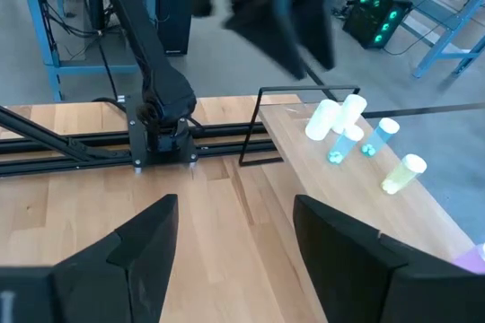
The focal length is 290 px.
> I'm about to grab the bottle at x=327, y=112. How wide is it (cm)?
3.5cm.
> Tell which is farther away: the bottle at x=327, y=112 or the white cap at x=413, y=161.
The bottle.
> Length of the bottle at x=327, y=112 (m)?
0.065m.
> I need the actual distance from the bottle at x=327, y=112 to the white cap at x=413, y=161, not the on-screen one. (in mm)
131mm.
